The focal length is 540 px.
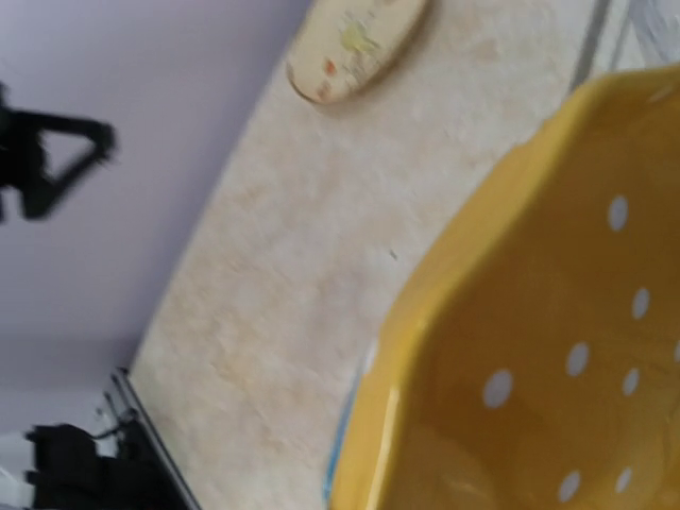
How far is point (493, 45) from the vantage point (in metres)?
0.44

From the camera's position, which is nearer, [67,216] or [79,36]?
[79,36]

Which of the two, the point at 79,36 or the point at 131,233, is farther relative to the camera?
the point at 131,233

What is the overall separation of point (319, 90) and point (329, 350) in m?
0.29

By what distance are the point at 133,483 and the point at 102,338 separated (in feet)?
0.80

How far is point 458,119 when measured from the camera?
442 millimetres

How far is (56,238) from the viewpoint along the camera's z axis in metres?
0.64

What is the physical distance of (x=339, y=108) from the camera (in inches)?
22.32

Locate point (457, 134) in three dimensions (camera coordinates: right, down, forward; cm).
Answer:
(10.2, -10.0, 43.8)

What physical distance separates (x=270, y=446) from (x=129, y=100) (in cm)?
45.0

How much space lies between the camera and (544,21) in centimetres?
40.8

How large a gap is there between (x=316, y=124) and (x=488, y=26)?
0.22 m

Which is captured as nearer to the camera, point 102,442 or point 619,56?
point 619,56

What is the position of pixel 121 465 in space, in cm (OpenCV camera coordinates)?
(-23.3, 23.1, 54.9)

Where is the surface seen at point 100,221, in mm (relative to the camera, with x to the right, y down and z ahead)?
(-303, -44, 667)

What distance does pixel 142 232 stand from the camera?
0.71 m

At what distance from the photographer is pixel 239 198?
654mm

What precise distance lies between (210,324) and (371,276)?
0.775 feet

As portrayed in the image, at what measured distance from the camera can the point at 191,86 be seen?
0.68 meters

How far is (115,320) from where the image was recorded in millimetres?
722

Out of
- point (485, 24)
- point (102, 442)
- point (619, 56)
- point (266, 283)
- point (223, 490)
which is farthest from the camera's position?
point (102, 442)

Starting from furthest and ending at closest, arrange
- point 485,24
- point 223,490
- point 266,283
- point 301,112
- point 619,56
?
1. point 301,112
2. point 266,283
3. point 223,490
4. point 485,24
5. point 619,56

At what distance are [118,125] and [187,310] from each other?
0.814 ft
